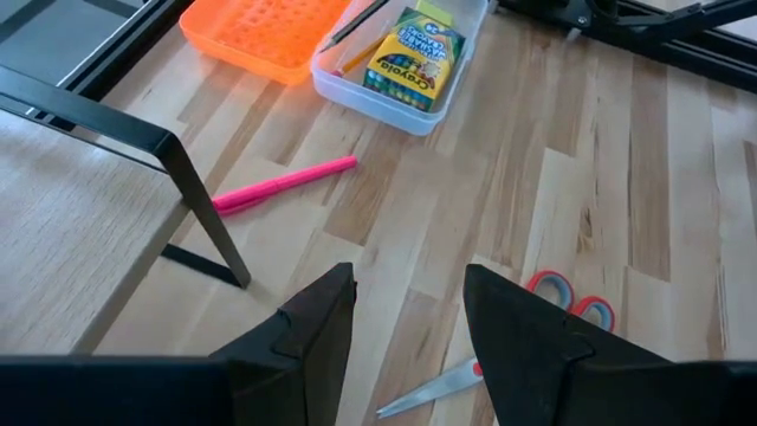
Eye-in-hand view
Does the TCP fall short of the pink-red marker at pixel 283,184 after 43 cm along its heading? No
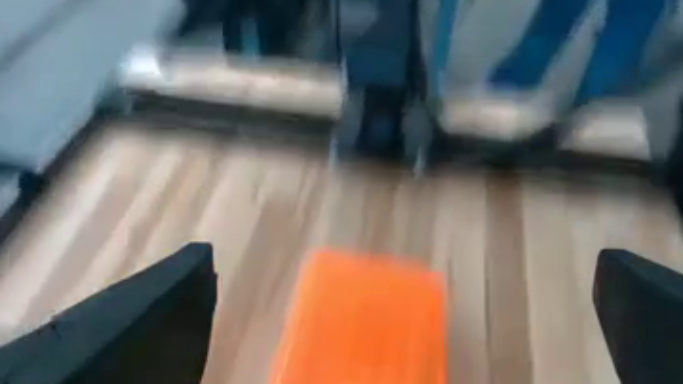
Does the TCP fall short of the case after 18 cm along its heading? Yes
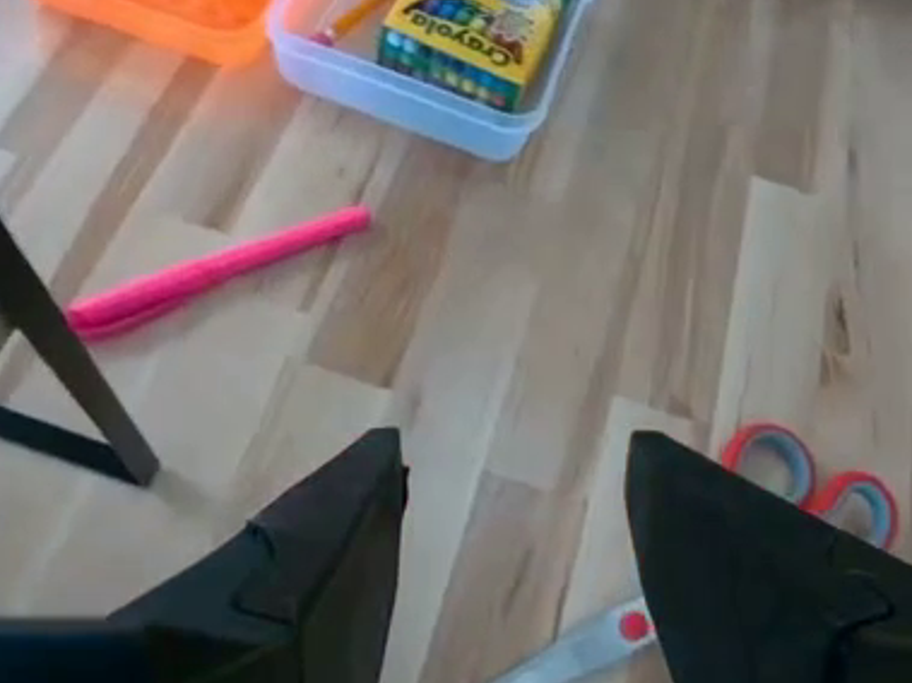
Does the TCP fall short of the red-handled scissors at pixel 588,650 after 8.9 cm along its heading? Yes
